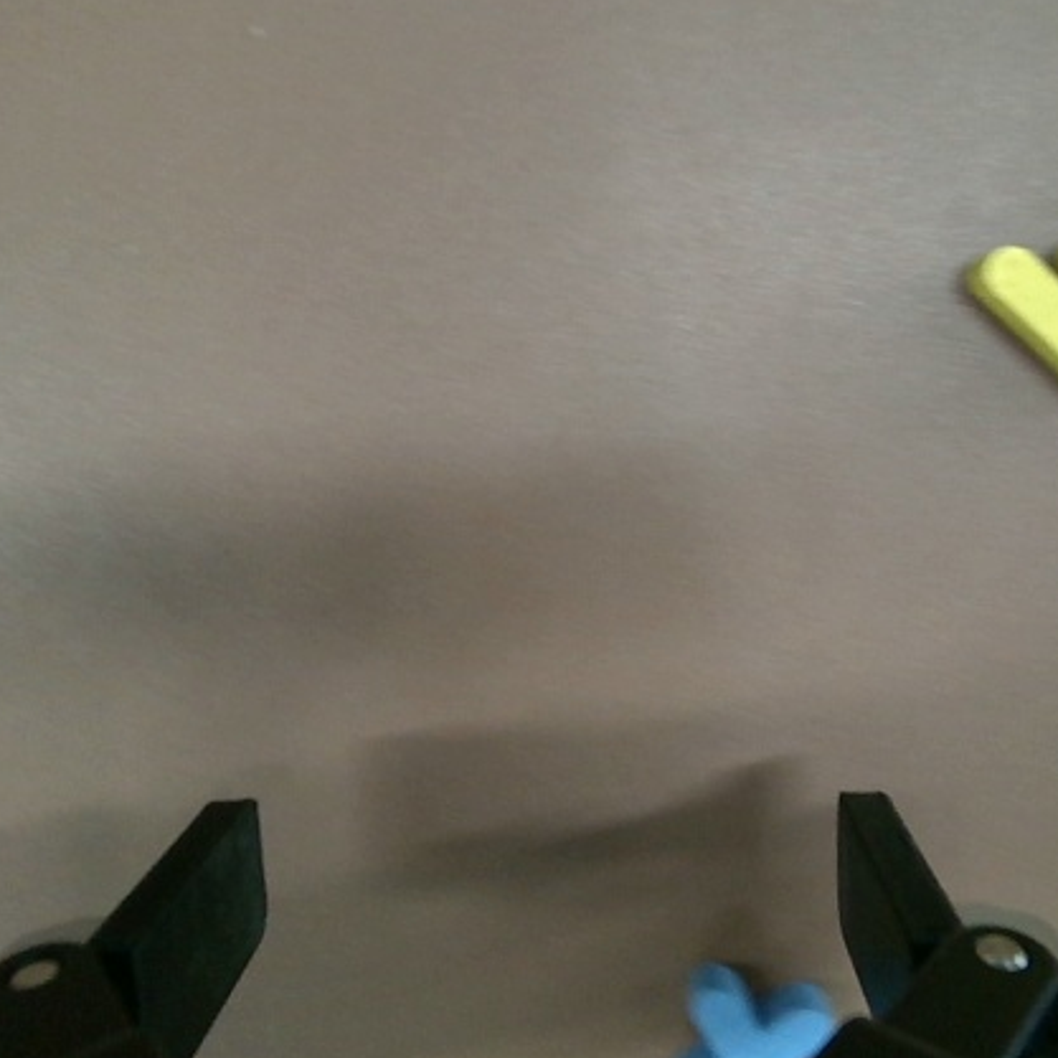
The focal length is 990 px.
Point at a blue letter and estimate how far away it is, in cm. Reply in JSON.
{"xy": [754, 1026], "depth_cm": 16.6}
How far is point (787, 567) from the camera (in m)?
0.167
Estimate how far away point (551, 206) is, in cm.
16.2
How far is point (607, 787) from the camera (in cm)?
16.8
